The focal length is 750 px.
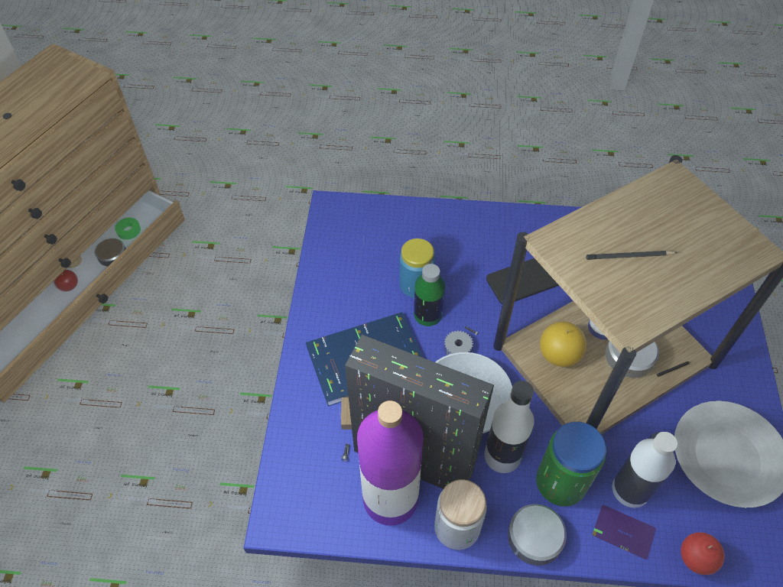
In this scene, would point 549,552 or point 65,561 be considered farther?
point 65,561

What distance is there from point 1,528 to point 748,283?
5.562 feet

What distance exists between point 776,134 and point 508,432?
196.7 centimetres

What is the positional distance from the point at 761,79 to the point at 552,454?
2185 mm

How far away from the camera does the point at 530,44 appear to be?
2797mm

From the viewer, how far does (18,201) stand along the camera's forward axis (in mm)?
1815

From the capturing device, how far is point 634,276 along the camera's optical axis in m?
1.044

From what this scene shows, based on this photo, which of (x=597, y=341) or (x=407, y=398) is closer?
(x=407, y=398)

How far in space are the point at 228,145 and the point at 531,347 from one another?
1.536 metres

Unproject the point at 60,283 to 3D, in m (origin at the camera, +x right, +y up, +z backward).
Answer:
(-0.927, 0.029, -2.091)

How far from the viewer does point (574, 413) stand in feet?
4.089

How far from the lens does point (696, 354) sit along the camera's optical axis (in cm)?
131.1

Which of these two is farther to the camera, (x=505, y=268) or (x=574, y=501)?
(x=505, y=268)

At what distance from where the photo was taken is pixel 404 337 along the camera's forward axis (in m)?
1.331

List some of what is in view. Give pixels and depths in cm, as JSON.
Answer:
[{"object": "plate", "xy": [731, 453], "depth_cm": 121.9}, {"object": "bottle", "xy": [645, 470], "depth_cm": 106.7}]

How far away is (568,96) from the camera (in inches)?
103.57

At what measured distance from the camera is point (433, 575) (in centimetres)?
170.3

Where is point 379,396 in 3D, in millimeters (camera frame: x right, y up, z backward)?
(-16, -140, -1019)
